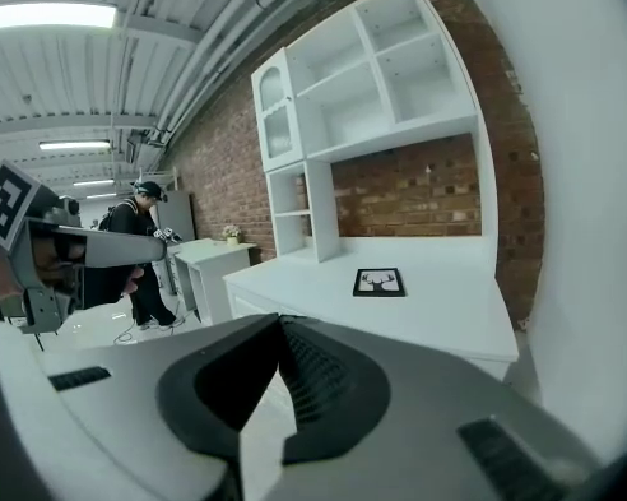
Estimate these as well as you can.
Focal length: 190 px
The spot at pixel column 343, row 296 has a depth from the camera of 24.0 inches.
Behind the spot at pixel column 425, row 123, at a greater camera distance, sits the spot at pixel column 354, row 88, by 8.3 inches.
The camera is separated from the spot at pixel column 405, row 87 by 26.3 inches.
